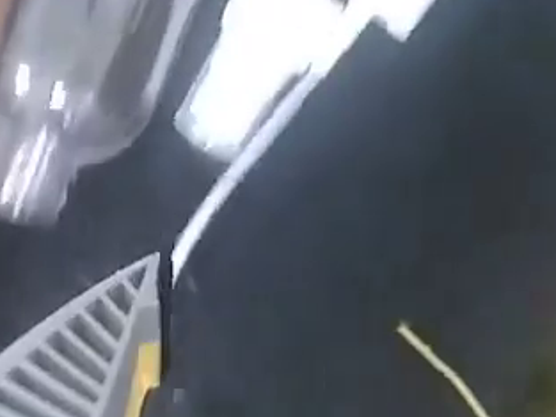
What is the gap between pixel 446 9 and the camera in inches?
7.68

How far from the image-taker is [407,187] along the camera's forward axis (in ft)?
0.656

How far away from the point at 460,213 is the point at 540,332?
0.034 meters

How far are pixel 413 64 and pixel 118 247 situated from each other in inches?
3.52

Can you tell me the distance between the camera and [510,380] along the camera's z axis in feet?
0.657

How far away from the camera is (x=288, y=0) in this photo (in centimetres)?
19.9

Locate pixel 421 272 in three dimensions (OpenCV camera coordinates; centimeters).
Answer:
(3.5, 1.6, 20.1)

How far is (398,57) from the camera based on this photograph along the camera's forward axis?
0.197 meters

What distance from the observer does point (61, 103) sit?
0.190 meters

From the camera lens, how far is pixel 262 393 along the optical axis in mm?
210

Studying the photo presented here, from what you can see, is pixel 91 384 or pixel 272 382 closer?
pixel 91 384

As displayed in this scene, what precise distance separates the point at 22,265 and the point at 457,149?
118 mm

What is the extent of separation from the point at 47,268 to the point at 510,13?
0.135m

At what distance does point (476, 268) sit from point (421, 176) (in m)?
0.026

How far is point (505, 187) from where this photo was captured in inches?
7.74

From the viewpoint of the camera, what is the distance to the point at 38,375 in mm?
104

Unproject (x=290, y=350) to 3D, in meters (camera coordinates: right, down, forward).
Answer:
(0.003, 0.036, 0.208)

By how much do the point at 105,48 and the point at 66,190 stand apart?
4.1 centimetres

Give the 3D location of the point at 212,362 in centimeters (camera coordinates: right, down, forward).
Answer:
(-1.7, 4.0, 21.1)

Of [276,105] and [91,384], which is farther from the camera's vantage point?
[276,105]
